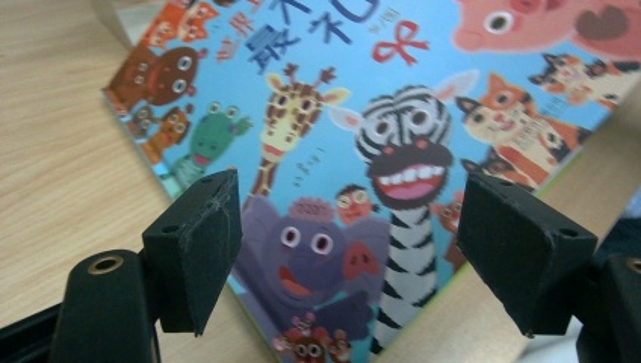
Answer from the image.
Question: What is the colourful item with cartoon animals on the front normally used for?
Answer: It looks like a children's picture book, which is normally used for reading and looking at pictures.

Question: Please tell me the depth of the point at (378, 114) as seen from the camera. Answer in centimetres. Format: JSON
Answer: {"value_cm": 15.9}

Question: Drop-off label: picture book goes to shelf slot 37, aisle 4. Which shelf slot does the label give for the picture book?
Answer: Shelf slot 37.

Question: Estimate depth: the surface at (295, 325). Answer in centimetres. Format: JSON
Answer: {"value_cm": 14.7}

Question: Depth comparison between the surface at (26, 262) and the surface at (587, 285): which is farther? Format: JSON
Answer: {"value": "surface at (26, 262)"}

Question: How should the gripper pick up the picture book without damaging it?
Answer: Grip it gently by an edge, without bending it.

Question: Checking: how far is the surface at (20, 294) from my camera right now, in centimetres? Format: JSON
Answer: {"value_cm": 15.2}

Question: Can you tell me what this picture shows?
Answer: A black gripper is held over a blue children's book with cartoon animals on it, lying on a light wooden surface.

